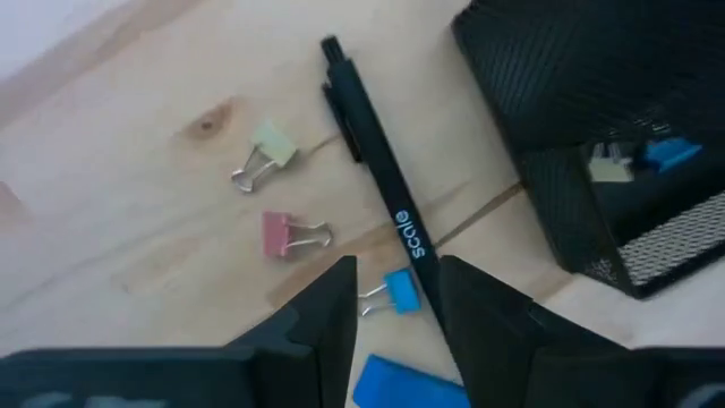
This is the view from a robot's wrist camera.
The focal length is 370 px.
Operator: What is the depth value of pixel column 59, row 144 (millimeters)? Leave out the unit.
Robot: 124
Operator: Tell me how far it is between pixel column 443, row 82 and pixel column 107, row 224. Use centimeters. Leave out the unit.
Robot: 13
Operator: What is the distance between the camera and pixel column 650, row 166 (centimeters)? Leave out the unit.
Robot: 14
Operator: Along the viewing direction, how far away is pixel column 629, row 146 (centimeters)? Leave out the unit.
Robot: 14
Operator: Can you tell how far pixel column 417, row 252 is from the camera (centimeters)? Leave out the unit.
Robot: 13
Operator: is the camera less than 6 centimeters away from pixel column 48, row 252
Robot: no
